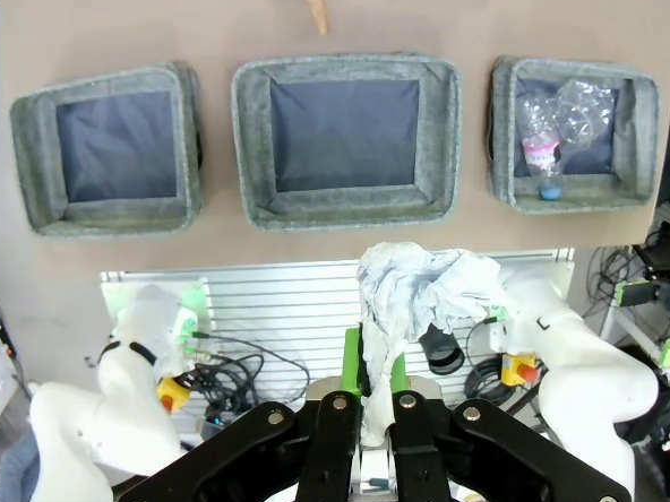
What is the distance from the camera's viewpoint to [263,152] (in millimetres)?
563

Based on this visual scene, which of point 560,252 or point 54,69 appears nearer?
point 54,69

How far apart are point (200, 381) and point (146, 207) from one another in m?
0.50

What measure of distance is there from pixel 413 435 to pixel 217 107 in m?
0.54

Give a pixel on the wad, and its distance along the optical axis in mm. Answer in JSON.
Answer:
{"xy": [412, 292], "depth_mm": 135}

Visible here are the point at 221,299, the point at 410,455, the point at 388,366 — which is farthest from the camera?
the point at 221,299

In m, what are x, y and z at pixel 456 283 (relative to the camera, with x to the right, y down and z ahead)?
(0.041, 0.011, 0.133)

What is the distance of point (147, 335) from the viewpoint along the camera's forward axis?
0.70 m

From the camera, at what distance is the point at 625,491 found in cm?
6.5

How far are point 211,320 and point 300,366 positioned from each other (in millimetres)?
233

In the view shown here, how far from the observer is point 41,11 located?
441 mm

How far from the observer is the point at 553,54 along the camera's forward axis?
0.52 metres

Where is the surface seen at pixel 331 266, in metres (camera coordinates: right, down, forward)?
(-0.008, 0.030, 0.817)

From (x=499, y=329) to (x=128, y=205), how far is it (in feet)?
2.59

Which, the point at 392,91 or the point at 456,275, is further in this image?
the point at 392,91

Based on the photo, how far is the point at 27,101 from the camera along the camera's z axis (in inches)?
17.92

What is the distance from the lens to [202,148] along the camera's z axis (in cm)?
56.4

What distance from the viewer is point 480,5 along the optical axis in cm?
49.1
